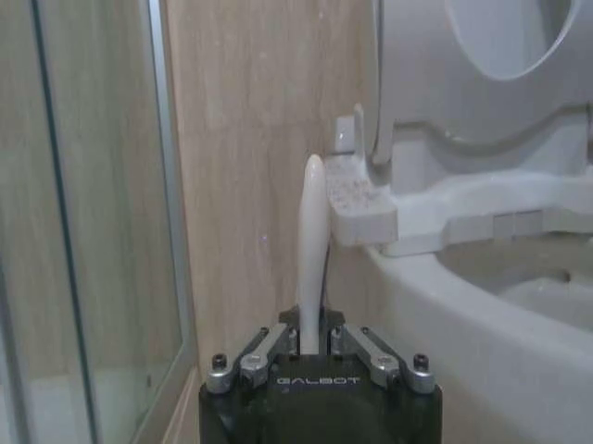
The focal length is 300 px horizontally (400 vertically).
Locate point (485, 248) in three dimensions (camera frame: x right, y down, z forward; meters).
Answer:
(0.288, 0.021, 0.463)

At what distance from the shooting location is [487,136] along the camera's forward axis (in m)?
0.462

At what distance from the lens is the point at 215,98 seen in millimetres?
713

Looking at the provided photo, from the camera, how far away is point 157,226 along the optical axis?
0.673m

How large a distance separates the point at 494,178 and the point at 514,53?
162 mm

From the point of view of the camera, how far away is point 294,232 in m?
0.741

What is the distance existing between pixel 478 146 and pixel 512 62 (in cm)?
12.7

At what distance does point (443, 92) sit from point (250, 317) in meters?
0.546

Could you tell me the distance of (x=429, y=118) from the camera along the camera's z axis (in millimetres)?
429

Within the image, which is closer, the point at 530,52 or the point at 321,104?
the point at 530,52

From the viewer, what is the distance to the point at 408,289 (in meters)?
0.347

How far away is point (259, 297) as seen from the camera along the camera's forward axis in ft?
2.410

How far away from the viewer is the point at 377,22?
40.1cm

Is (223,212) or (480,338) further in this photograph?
(223,212)

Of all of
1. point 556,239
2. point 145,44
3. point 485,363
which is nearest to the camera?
point 485,363

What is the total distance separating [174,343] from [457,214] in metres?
0.628

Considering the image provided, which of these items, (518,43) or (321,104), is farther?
(321,104)

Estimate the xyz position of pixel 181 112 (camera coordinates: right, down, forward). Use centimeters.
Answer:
(-27.9, -21.0, 70.7)

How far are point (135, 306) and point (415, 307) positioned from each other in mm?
566

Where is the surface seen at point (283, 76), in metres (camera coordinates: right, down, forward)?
(-0.040, -0.281, 0.726)

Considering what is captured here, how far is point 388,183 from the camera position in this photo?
1.489 feet

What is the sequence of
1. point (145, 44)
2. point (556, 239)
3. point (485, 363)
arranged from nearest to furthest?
point (485, 363) → point (556, 239) → point (145, 44)

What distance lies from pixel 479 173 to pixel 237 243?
1.682 feet
